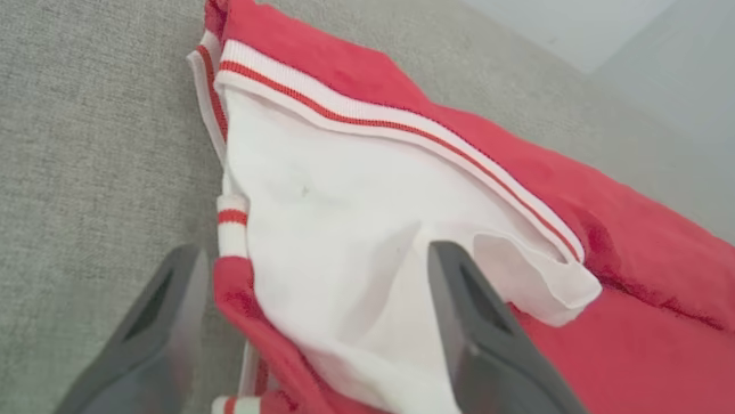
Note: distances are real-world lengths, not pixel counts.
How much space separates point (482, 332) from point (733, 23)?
82.8cm

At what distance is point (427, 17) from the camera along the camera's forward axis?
0.344 m

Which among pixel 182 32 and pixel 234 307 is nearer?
pixel 234 307

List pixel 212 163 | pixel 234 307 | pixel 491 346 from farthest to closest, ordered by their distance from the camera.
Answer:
pixel 212 163
pixel 234 307
pixel 491 346

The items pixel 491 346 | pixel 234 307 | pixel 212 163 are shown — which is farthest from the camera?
pixel 212 163

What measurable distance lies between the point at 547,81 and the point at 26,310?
36.0cm

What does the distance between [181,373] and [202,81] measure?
0.419ft

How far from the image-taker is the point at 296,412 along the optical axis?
125mm

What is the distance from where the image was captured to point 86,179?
0.153m

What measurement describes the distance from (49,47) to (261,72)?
6.9cm

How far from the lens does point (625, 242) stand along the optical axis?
0.281 m

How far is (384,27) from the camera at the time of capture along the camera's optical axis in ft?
0.980

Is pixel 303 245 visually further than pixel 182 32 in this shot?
No

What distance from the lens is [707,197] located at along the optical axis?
477 millimetres

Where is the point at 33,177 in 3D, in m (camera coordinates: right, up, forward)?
(-0.090, 0.008, 0.145)

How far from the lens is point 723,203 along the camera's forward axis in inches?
19.74

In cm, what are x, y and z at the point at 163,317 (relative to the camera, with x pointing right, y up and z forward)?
(-3.0, -1.6, 8.3)

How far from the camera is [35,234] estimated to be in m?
0.139

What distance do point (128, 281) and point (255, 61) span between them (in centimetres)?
7.5

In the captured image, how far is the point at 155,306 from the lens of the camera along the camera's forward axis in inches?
3.41

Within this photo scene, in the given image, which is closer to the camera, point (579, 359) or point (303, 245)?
point (303, 245)

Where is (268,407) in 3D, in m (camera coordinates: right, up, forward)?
(-0.022, -0.044, 0.126)

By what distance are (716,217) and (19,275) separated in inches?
19.23
